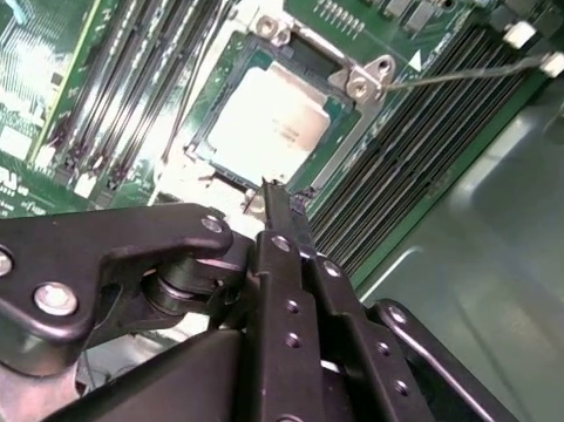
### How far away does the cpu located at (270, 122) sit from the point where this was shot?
Its depth is about 19.8 cm.

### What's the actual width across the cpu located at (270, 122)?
Best guess: 4.2 cm.

